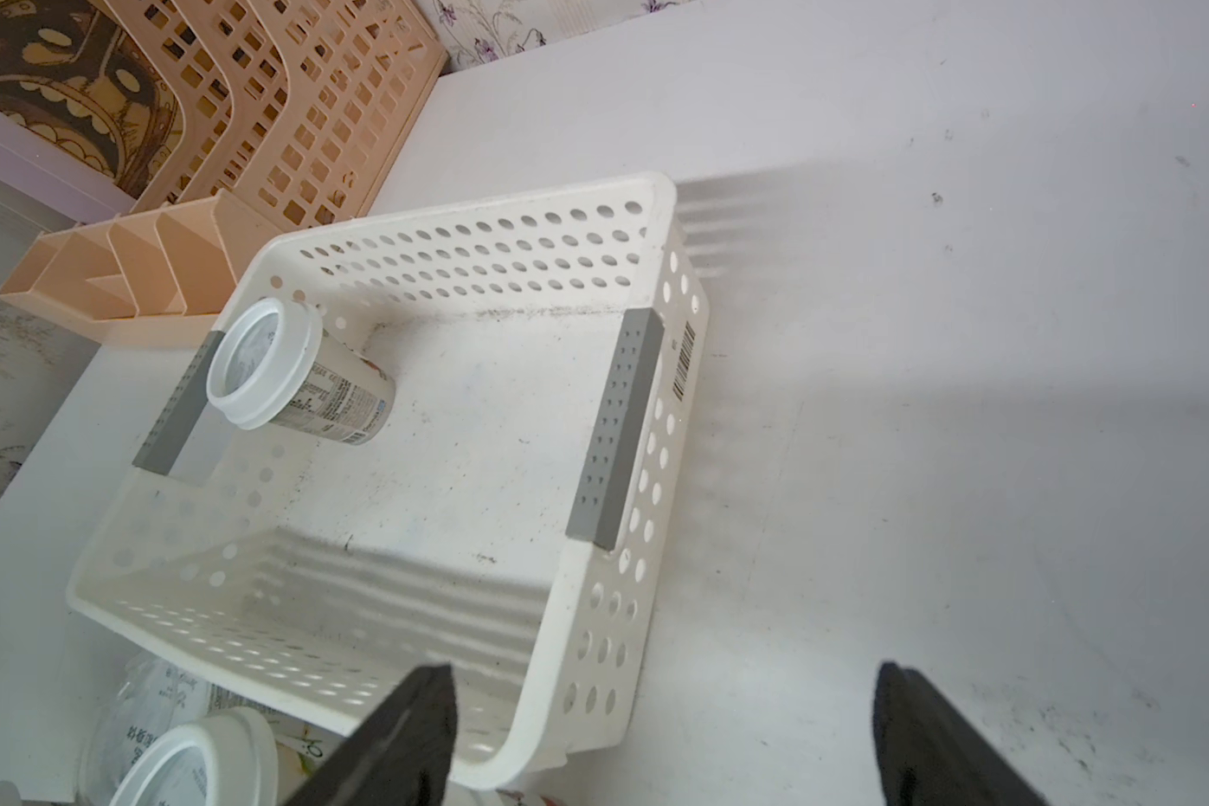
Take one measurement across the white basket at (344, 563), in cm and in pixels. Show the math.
Physical span ~ 22.0 cm
Opposite edges: (320, 724), (535, 192)
Apparent span = sqrt((535 - 320)**2 + (724 - 192)**2) = 574 px
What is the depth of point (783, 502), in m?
0.246
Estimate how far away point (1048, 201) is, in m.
0.260
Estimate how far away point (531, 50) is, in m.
0.537
